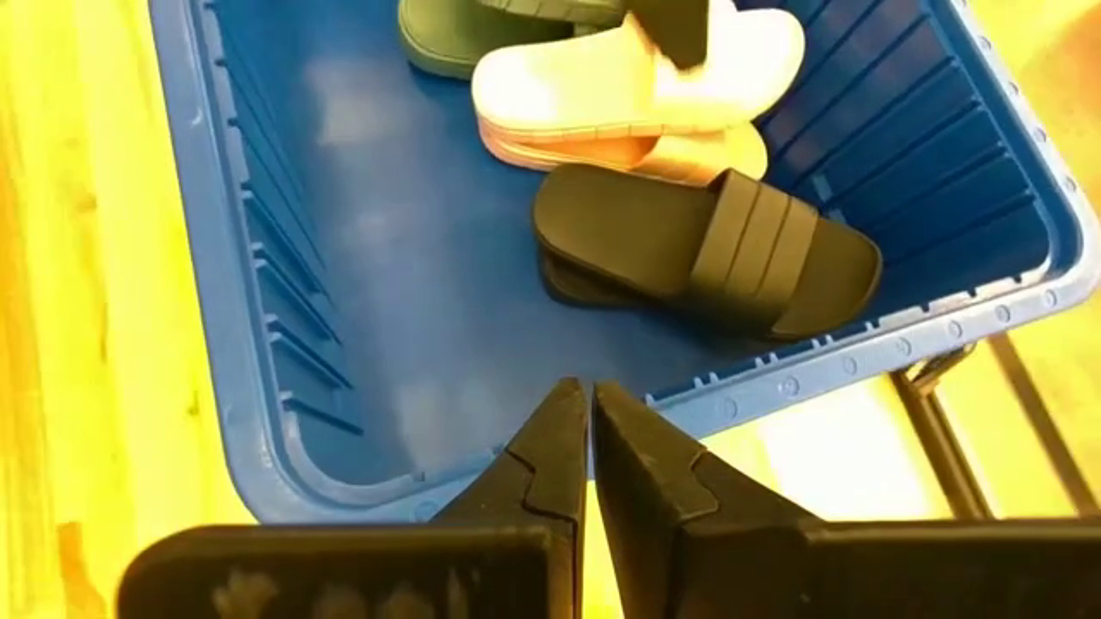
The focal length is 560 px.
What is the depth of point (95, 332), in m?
0.383
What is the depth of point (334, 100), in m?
0.462
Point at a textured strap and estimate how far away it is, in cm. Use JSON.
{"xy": [747, 269], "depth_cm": 35.1}
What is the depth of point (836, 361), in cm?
25.0
